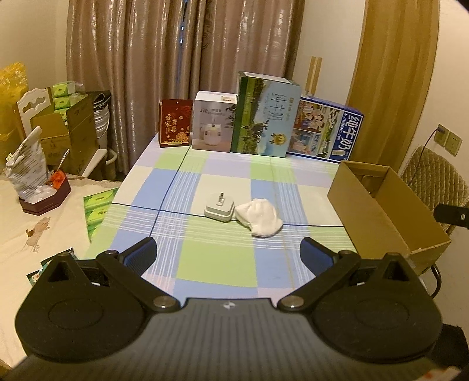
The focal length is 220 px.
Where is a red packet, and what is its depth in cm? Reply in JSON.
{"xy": [175, 111], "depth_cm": 66.5}
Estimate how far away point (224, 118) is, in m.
0.68
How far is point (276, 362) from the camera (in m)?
0.04
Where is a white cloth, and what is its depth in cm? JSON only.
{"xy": [258, 214], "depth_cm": 47.2}
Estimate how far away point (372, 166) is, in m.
0.55
